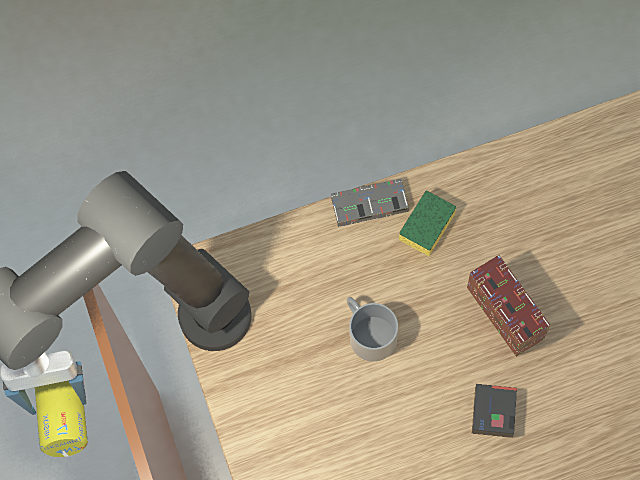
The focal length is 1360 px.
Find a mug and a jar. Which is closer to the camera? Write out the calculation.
Mug: pixel (372, 330), depth ≈ 251.3 cm
Jar: pixel (60, 420), depth ≈ 219.1 cm
Compare the depths: 219.1 < 251.3
Closer to the camera: jar
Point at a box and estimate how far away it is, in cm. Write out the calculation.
Location: (494, 410)
Edges: (492, 435), (496, 386)
Span in the image = √((496 - 492)² + (435 - 386)²) = 49 px
True span ≈ 8.8 cm
Distance from the camera = focal length × true span / span in the image = 1360 × 8.8 / 49 = 244.2 cm
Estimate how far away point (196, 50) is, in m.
3.736
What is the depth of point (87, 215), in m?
1.912
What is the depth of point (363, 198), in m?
2.588
